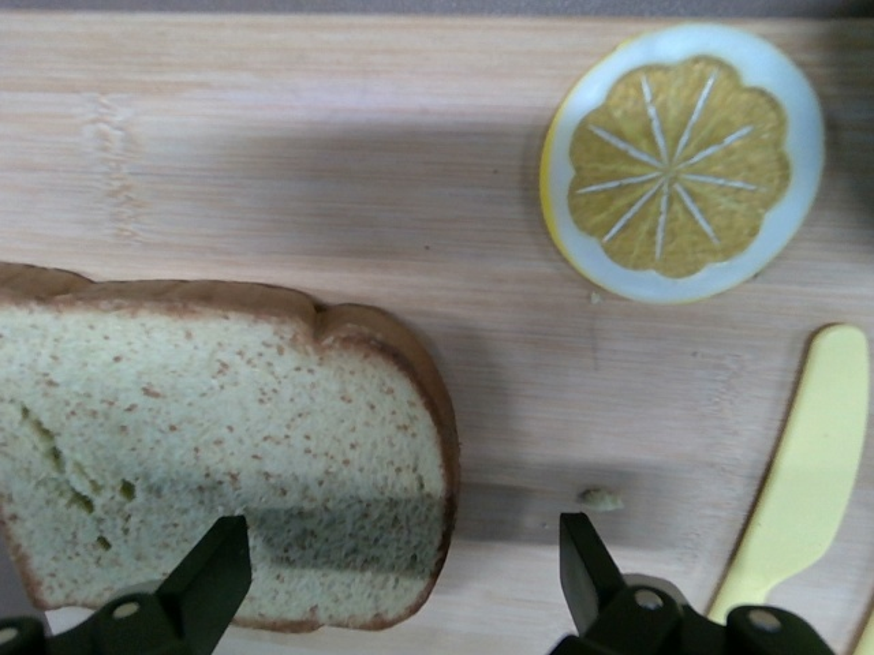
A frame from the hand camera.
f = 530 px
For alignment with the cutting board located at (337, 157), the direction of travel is left.
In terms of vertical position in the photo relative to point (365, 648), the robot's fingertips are further up.
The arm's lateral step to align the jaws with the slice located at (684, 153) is 6.3 cm to the right.
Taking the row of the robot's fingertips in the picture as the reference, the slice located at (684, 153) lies above it.
